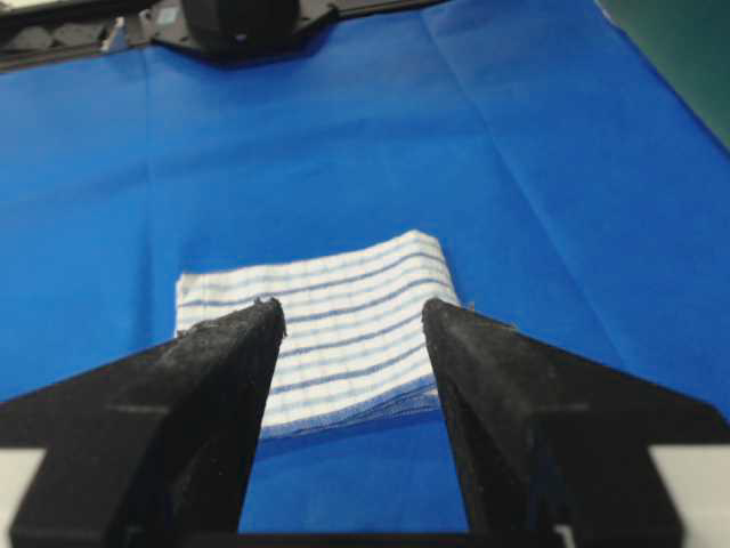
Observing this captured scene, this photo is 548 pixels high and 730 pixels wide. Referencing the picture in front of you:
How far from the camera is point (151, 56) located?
801 mm

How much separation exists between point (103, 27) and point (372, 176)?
1.544ft

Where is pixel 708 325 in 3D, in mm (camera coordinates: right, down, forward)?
(217, 26, 461)

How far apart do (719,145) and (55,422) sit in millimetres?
618

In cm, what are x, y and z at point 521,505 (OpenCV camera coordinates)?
(2.5, 3.4, 11.3)

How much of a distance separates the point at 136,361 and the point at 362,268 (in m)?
0.41

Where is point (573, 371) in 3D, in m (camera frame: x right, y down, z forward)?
(0.029, 0.012, 0.102)

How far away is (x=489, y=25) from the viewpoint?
78.0 cm

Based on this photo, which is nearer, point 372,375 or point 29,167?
point 372,375

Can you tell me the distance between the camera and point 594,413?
0.09 metres

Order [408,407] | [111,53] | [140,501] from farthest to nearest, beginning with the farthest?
[111,53] → [408,407] → [140,501]

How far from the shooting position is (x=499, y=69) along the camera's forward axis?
0.71 m

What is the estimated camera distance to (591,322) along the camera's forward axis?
47.2cm

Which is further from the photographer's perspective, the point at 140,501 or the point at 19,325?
the point at 19,325

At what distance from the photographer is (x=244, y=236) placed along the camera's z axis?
0.56 m

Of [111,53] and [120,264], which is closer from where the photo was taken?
[120,264]

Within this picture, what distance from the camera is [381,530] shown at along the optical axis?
0.38 meters

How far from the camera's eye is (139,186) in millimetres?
625

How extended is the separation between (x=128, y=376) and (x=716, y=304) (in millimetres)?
455

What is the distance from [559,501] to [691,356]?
40.8 cm

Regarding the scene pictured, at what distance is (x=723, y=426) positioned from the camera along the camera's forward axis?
0.269 ft

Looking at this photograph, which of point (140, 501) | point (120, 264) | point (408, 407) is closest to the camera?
point (140, 501)

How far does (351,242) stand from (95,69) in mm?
422
